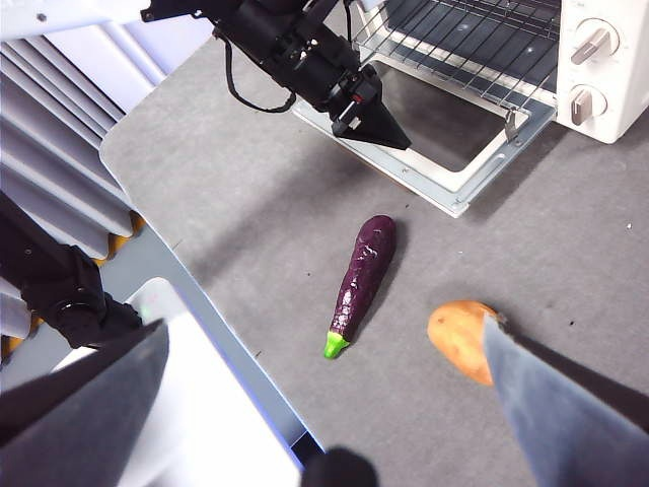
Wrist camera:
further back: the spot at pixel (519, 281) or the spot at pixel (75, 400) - The spot at pixel (519, 281)
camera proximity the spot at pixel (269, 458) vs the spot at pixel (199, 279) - The spot at pixel (269, 458)
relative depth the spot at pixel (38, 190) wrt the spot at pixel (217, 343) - 0.943 m
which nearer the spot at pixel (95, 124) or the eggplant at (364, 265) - The eggplant at (364, 265)
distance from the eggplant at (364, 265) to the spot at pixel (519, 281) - 0.158 m
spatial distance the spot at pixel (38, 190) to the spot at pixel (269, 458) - 1.423 m
